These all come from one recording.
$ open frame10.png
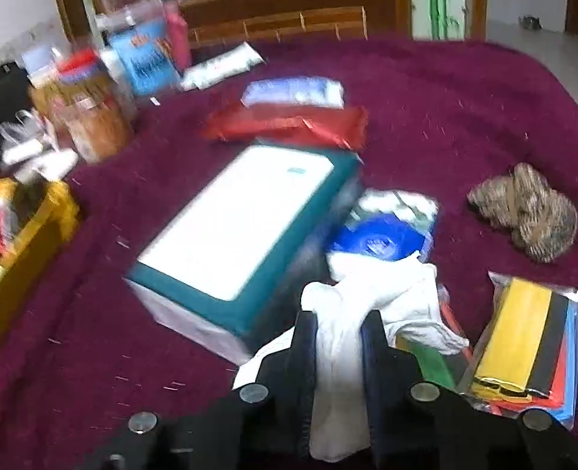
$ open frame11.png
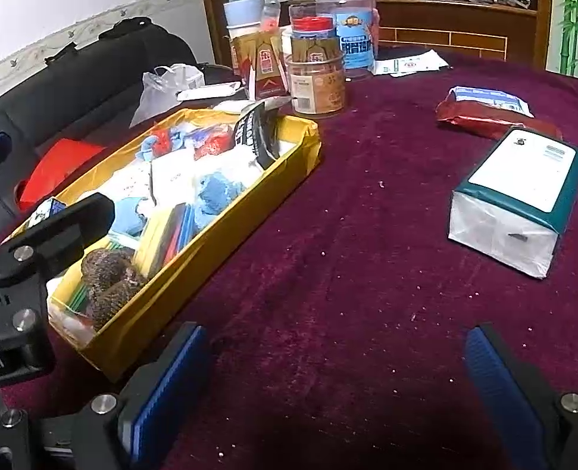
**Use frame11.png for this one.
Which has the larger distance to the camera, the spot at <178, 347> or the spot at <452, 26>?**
the spot at <452, 26>

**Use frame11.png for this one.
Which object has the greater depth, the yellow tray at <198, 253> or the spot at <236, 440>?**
the yellow tray at <198, 253>

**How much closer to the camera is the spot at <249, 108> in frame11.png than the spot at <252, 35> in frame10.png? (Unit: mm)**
724 millimetres

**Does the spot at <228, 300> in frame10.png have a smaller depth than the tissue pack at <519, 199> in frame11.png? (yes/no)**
yes

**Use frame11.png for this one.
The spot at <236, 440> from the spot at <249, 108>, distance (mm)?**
325 millimetres

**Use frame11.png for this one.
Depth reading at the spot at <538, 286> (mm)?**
220 millimetres

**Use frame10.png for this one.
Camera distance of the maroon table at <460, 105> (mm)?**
373 millimetres

